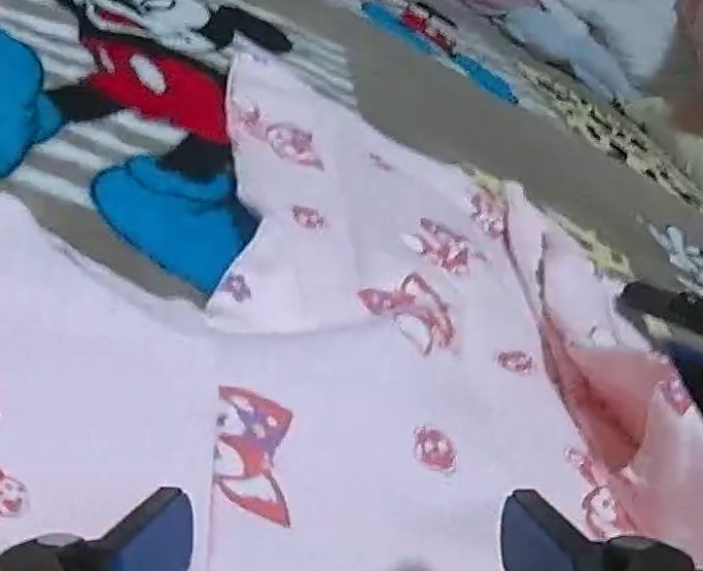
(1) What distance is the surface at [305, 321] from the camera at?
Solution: 24.3 centimeters
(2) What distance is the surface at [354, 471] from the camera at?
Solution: 19.9 centimeters
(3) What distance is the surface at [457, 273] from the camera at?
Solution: 33.1 centimeters
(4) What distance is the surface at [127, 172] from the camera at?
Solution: 26.1 centimeters
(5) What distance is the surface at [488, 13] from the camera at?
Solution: 125.4 centimeters
